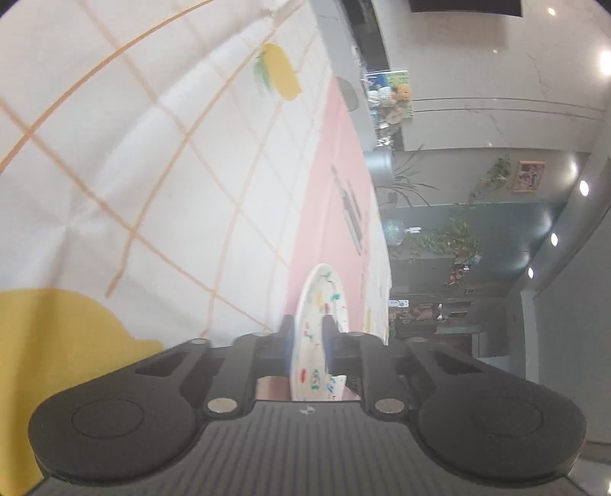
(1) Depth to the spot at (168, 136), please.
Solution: 8.0 centimeters
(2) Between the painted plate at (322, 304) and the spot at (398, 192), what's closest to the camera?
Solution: the painted plate at (322, 304)
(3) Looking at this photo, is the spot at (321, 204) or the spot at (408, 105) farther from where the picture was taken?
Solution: the spot at (408, 105)
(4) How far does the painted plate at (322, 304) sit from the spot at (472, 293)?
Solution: 474.6 centimeters
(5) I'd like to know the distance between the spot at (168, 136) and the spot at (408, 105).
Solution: 194.6 centimeters
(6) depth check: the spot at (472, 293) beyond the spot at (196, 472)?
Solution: yes
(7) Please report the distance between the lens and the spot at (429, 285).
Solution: 361.9 centimeters
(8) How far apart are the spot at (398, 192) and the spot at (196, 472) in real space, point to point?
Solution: 271.1 centimeters
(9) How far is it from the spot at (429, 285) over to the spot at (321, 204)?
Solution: 381.3 centimeters
